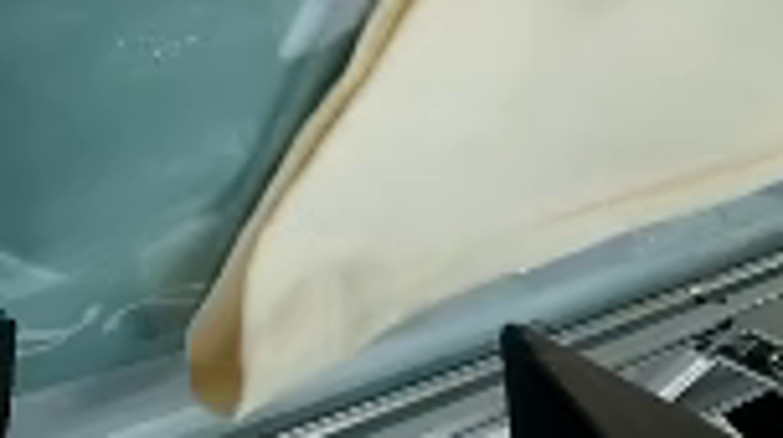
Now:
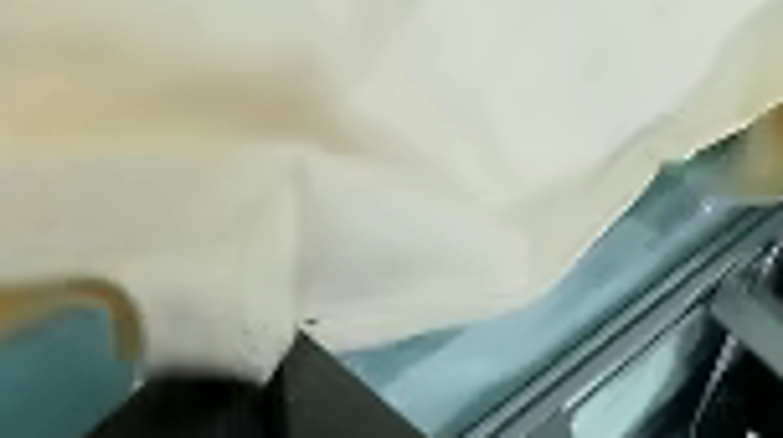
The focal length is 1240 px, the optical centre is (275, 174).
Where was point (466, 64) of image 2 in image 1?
out of view
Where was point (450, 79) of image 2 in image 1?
out of view
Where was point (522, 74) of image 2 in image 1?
out of view
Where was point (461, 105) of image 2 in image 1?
out of view
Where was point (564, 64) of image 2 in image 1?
out of view
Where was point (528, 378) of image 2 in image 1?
out of view
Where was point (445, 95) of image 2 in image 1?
out of view
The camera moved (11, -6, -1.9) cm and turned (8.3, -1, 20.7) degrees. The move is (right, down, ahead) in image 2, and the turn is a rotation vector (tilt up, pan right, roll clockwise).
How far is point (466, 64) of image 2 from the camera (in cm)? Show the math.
In image 1: out of view, so can't triangulate
Estimated depth ≈ 29.8 cm
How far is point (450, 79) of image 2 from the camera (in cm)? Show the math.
In image 1: out of view, so can't triangulate
Estimated depth ≈ 29.6 cm
